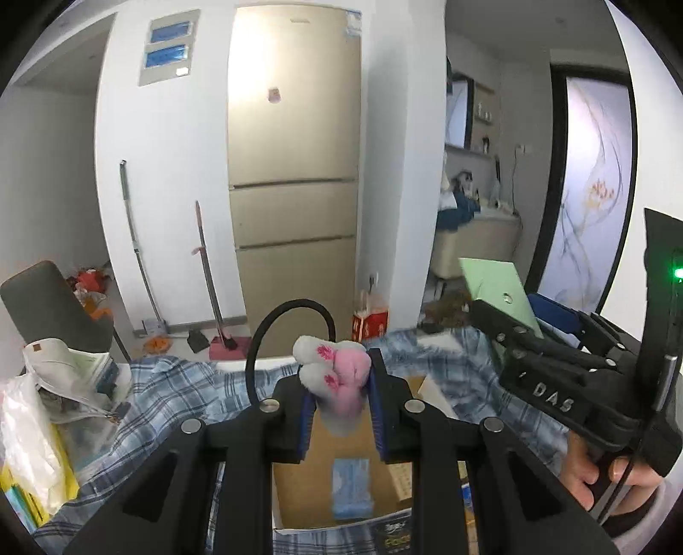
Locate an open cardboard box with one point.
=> (302,491)
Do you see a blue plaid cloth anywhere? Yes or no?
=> yes
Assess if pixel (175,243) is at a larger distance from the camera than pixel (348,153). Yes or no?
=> yes
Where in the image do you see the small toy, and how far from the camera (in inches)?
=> (337,375), 4 inches
